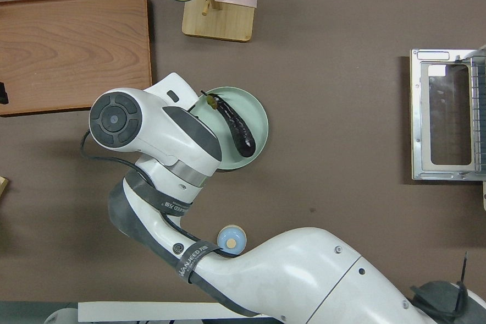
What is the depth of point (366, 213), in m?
0.837
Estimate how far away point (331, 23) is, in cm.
87.8
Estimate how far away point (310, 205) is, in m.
0.840
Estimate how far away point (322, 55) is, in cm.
87.2
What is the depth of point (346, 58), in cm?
87.0
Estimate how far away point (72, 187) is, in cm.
83.8
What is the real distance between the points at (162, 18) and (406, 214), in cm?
71.1
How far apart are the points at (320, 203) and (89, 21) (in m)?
0.671
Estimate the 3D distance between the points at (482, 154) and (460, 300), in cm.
51.3
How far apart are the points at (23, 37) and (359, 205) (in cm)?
85.7
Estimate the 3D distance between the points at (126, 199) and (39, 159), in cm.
46.2
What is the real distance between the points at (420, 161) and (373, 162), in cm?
9.8
